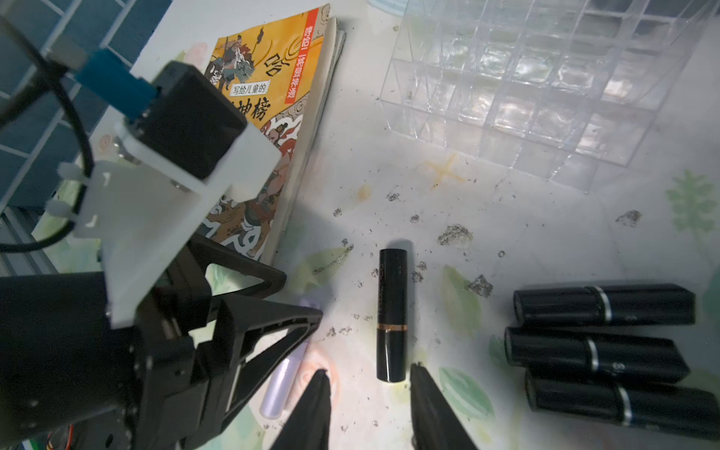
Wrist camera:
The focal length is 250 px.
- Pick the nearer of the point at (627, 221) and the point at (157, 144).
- the point at (157, 144)
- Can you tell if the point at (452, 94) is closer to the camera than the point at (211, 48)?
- yes
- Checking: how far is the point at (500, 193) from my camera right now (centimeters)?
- approximately 18 cm
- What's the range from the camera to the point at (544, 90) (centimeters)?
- approximately 18 cm
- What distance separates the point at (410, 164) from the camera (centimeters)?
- approximately 21 cm
